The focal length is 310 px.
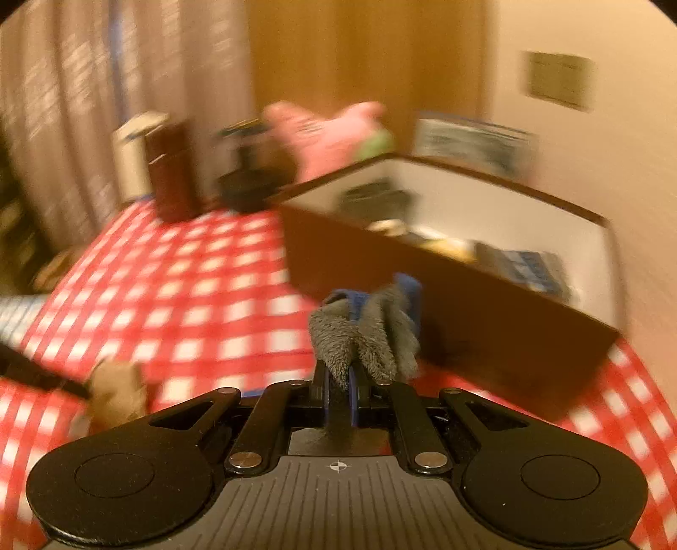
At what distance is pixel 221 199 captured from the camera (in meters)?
0.546

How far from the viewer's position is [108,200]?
135.5 cm

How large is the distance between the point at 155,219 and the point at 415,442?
63.6cm

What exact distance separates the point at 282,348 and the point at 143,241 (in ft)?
1.255

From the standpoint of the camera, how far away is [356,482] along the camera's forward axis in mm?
51

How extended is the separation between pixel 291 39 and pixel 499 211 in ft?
1.618

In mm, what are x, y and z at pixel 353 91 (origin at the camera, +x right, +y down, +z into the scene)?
(29, -404, 543)

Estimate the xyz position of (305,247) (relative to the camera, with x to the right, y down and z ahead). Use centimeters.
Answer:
(-3.3, -4.6, 31.7)

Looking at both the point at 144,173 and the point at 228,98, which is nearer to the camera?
the point at 144,173

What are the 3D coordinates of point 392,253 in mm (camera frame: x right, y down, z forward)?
(43, -31, 249)

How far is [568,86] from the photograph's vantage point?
0.311 metres

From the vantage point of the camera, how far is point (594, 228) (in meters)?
0.305

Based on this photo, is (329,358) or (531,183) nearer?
(329,358)

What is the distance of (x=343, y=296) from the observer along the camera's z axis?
5.85 inches

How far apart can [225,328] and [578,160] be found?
547 mm

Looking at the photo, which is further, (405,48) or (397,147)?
(397,147)

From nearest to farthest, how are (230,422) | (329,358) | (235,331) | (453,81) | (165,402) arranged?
1. (230,422)
2. (329,358)
3. (165,402)
4. (235,331)
5. (453,81)

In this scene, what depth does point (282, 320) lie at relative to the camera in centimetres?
33.8

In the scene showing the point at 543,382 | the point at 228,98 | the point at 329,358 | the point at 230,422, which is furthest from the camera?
the point at 228,98

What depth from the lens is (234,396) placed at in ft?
0.274

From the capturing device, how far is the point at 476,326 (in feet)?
0.758

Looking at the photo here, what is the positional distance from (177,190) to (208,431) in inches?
22.28

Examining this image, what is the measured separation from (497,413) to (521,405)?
217 mm
